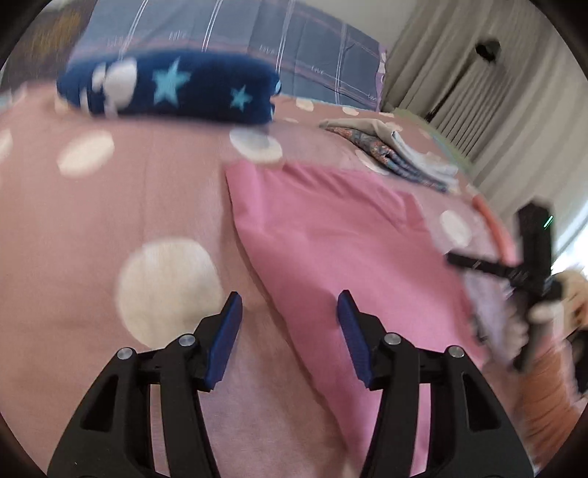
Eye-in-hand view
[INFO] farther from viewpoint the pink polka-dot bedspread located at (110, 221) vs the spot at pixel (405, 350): the pink polka-dot bedspread located at (110, 221)
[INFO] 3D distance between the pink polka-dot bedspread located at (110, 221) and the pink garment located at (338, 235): 0.177 meters
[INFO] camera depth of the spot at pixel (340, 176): 0.235 meters
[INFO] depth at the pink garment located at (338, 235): 0.183 meters
